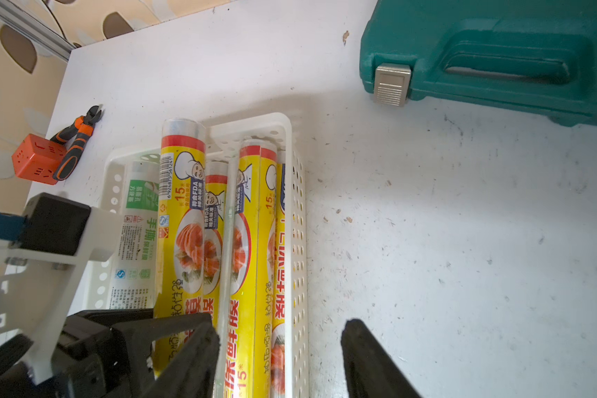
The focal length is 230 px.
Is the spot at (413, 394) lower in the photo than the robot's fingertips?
Yes.
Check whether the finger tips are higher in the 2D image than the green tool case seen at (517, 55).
No.
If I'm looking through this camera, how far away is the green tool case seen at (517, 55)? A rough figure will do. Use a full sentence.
The distance from the camera to the green tool case is 0.19 metres.
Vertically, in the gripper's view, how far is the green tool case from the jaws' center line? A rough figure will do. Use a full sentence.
In the wrist view, the vertical jog that puts the tool tip in line with the green tool case is 0.10 metres up.
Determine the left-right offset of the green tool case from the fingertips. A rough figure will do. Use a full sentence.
The side-to-side move that centers the gripper on the green tool case is 0.20 metres to the right.
